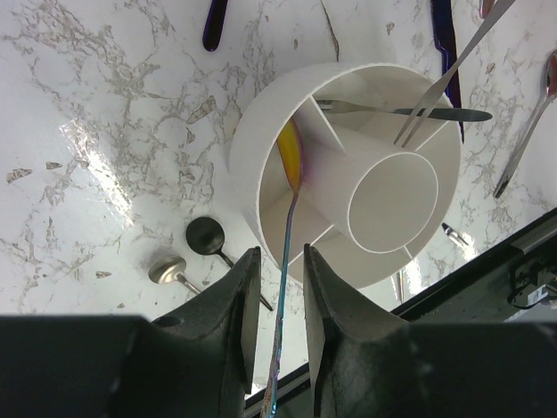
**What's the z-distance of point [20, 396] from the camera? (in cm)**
About 3.0 cm.

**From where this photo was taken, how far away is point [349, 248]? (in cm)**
About 26.2 cm.

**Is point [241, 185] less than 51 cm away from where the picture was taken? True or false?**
True.

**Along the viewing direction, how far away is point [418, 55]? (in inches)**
About 11.9 in.

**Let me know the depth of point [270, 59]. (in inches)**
About 10.2 in.

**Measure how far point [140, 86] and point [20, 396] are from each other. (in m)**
About 0.239 m.

